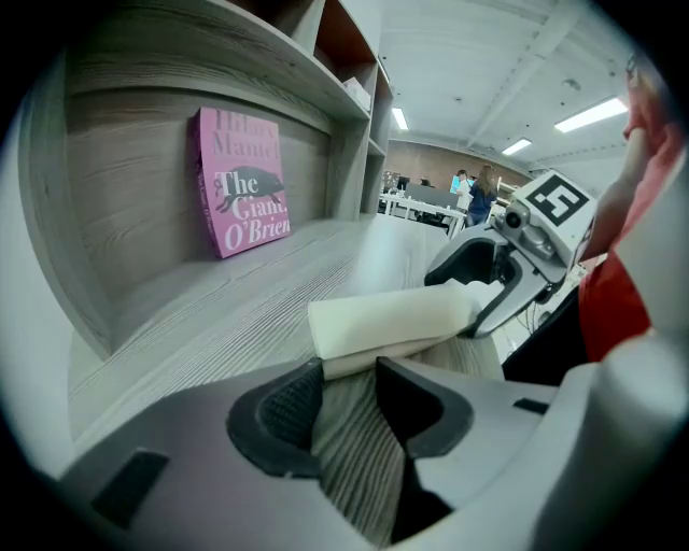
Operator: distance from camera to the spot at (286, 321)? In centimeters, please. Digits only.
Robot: 14.6
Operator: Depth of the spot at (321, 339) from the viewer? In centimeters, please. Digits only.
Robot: 11.3
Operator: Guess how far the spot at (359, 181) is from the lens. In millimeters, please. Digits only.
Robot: 480
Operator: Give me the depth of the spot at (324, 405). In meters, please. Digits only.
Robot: 0.087
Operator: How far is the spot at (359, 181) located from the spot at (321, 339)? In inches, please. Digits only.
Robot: 20.2
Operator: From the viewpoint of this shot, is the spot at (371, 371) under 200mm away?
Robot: Yes
